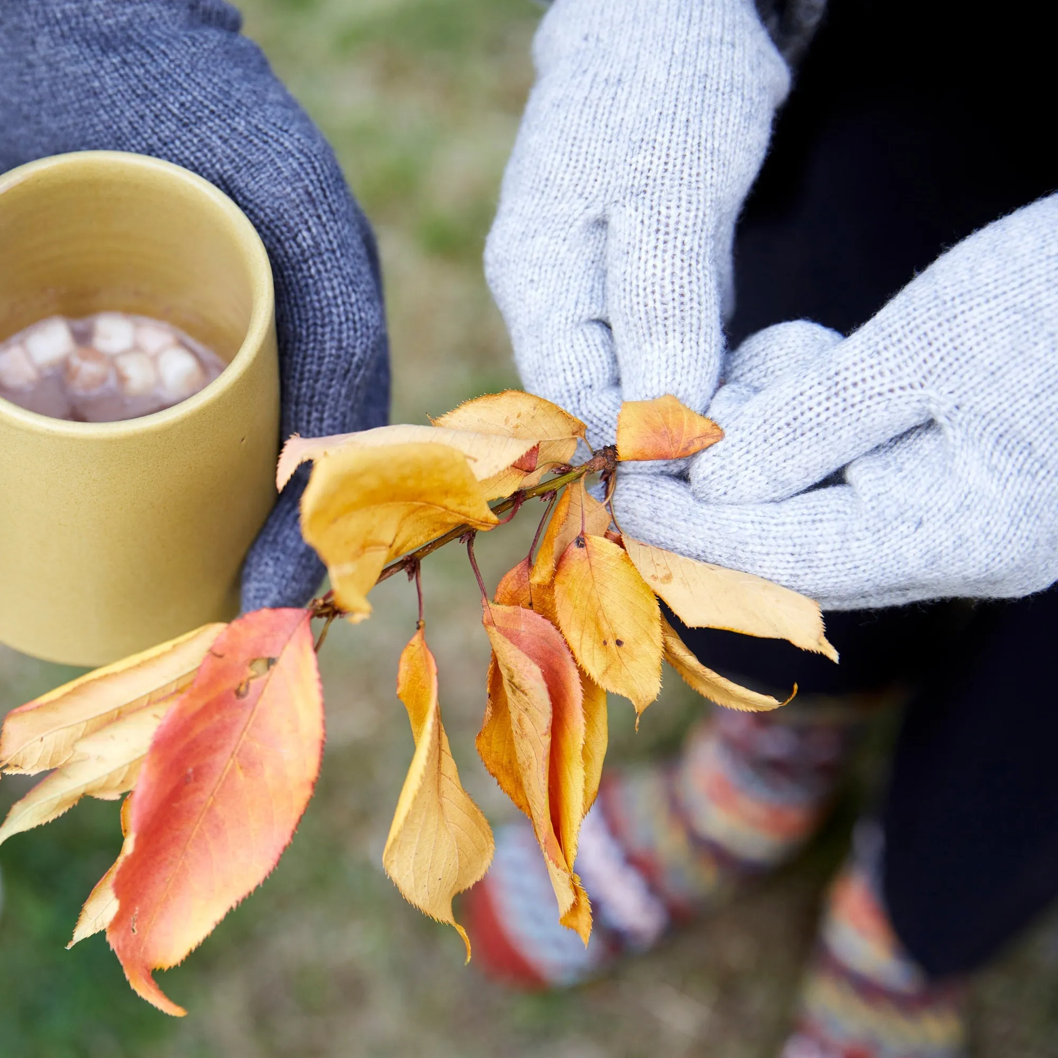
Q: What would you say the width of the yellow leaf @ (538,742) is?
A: around 2.9 centimetres
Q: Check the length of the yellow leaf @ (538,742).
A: around 9.8 centimetres
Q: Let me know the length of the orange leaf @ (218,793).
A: around 10.9 centimetres
